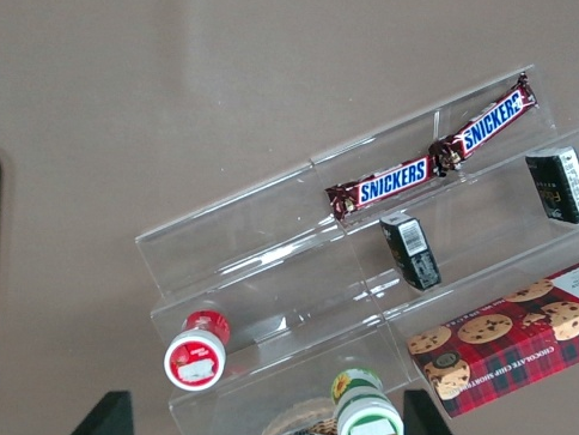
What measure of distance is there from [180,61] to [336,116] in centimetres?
19.3

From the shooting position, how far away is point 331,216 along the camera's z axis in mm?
534

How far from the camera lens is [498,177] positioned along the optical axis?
585 millimetres

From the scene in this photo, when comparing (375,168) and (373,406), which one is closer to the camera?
(373,406)

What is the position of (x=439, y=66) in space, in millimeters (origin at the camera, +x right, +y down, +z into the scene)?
(180, -180, 570)

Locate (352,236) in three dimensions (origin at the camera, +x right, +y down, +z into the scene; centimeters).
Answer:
(7.7, 2.4, 58.4)

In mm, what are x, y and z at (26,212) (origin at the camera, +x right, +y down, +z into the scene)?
(-308, -5, 570)

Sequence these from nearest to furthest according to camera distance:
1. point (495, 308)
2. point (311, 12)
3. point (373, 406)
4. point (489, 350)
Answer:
point (373, 406)
point (489, 350)
point (495, 308)
point (311, 12)

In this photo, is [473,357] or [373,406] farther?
[473,357]

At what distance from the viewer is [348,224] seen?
21.40 inches

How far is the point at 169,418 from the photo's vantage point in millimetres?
598

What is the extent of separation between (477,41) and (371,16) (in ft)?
0.43

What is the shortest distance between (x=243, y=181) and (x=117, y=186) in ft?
0.48

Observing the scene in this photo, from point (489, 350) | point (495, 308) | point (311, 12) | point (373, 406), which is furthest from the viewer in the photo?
point (311, 12)

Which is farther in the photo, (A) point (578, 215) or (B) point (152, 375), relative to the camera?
(B) point (152, 375)

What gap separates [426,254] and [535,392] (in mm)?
315

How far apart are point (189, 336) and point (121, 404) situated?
26.1 centimetres

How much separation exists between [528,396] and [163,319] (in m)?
0.48

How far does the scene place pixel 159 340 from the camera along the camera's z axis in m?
0.59

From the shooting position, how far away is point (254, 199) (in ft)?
1.88

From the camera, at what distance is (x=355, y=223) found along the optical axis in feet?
1.82

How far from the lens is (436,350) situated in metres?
0.41

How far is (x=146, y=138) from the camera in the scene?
0.56 metres
